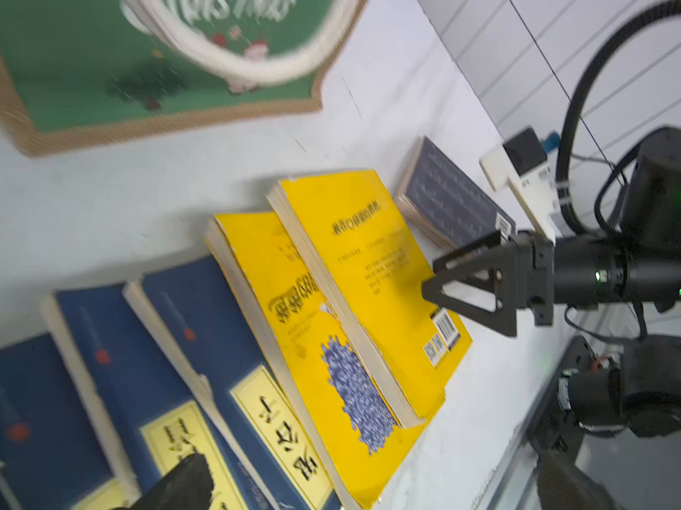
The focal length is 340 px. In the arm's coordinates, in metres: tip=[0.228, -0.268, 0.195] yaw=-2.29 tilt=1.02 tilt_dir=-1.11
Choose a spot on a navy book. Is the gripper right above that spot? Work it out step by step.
Navy book: at (138, 400)
Spot straight below the gripper: (248, 457)
Gap right in the image ≈ -0.062 m
Gap up in the image ≈ 0.027 m
Image right, in the arm's axes = (cos(yaw), sin(yaw)) = (cos(-2.29), sin(-2.29)) = (-0.659, -0.752)
Image up, in the arm's axes = (-sin(yaw), cos(yaw)) = (0.752, -0.659)
Move = gap right · image right + gap up · image up = -0.062 · (-0.659, -0.752) + 0.027 · (0.752, -0.659) = (0.061, 0.029) m
Target = tip + move = (0.228, -0.268) + (0.061, 0.029) = (0.289, -0.239) m
Distance to move = √(0.061² + 0.029²) = 0.068 m
Lined up (within 0.02 m)? 0.068 ≥ 0.02, so no
